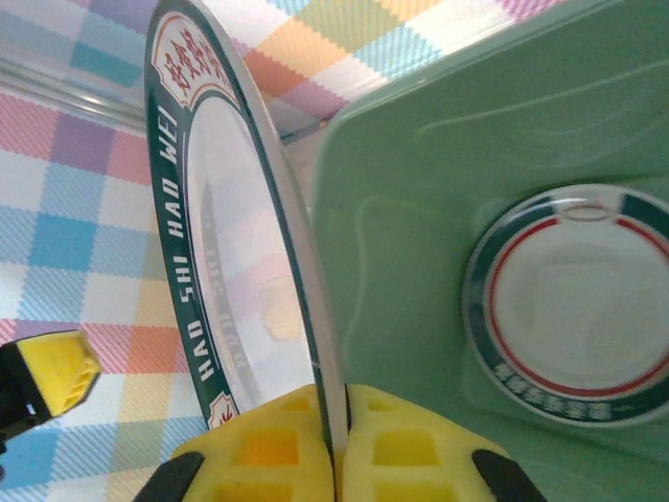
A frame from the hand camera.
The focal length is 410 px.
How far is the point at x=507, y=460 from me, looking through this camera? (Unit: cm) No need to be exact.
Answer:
Roughly 6 cm
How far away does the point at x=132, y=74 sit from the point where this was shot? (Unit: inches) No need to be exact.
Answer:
Roughly 24 in
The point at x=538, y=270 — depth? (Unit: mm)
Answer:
Roughly 345 mm
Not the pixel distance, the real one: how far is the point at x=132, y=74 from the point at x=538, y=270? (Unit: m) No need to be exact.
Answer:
Roughly 0.62 m
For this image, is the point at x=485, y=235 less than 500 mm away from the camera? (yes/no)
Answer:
Yes
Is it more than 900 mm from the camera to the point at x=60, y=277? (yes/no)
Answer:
No
